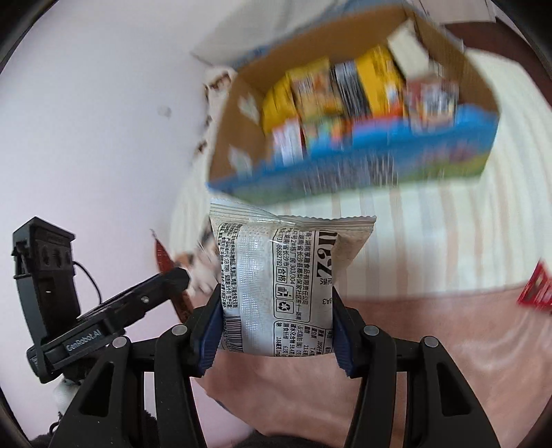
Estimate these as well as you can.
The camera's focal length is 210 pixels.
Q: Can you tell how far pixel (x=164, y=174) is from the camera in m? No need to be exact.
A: About 0.98 metres.
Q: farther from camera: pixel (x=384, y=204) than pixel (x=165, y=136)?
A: No.
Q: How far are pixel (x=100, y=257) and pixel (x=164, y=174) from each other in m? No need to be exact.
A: About 0.53 metres.
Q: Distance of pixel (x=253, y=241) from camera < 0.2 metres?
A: Yes.
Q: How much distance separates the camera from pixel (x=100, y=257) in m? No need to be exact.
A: About 0.68 metres.
